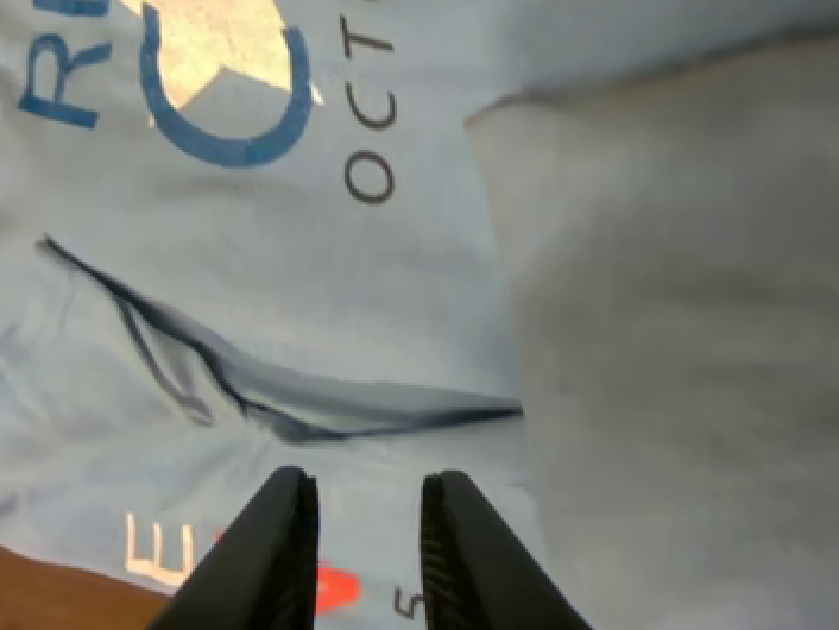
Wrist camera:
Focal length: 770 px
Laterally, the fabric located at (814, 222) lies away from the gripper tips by 3.5in to the right.
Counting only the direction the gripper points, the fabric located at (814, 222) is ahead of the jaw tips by 2.6in.
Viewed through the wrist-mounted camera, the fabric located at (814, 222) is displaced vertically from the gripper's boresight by 0.4in up.
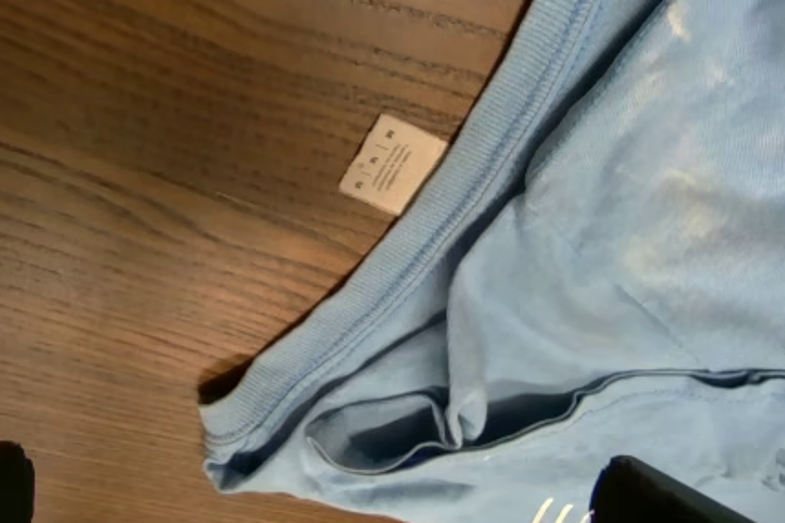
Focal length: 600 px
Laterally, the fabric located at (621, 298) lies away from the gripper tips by 4.1in to the right.
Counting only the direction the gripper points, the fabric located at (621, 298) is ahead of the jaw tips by 4.2in.
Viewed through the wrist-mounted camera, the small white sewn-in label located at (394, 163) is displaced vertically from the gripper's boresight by 0.9in up.
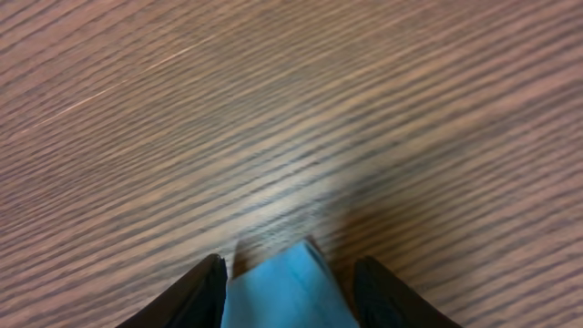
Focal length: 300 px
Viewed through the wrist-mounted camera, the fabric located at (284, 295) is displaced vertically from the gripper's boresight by 0.6in down.
